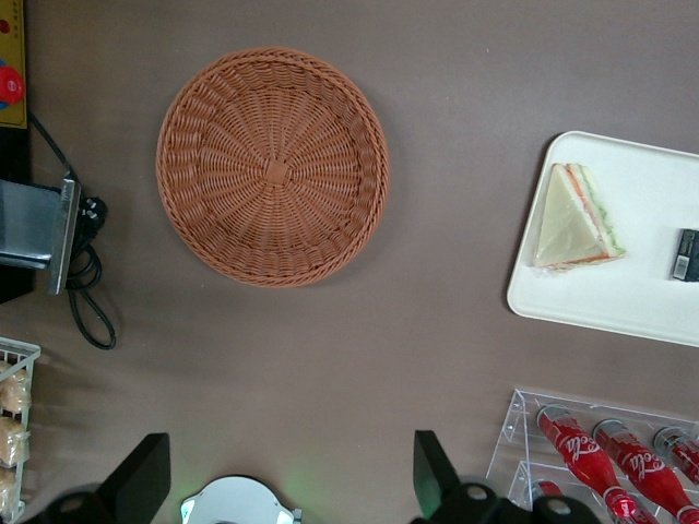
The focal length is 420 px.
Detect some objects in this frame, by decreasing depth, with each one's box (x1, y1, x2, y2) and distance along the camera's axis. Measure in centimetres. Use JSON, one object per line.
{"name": "clear plastic bin", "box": [486, 390, 699, 524], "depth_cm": 69.2}
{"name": "red soda bottle", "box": [531, 479, 564, 500], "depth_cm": 67.2}
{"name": "white plastic basket", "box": [0, 337, 40, 524], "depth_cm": 63.1}
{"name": "white rectangular tray", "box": [508, 131, 699, 346], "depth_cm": 58.5}
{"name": "red soda bottle", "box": [593, 419, 699, 524], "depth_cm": 57.0}
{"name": "red soda bottle", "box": [536, 405, 636, 517], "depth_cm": 56.9}
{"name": "round wicker basket", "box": [156, 48, 389, 287], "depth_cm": 56.8}
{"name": "wrapped sandwich", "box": [534, 164, 626, 271], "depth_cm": 53.3}

